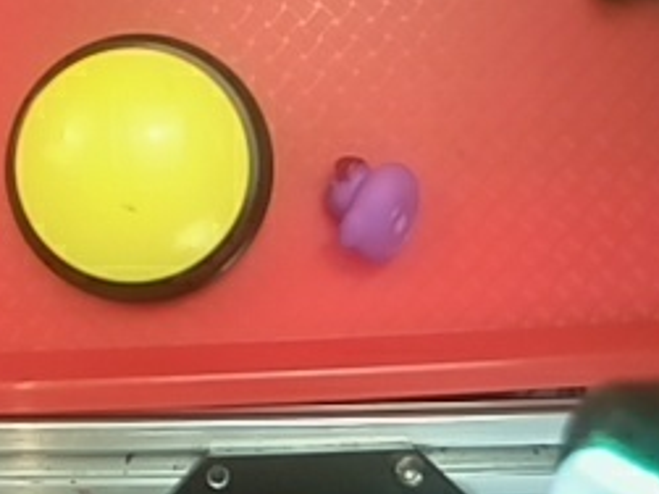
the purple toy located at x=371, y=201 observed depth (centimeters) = 27
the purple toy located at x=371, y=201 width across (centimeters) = 3
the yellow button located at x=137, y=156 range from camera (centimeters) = 26
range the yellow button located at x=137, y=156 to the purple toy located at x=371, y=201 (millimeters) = 75
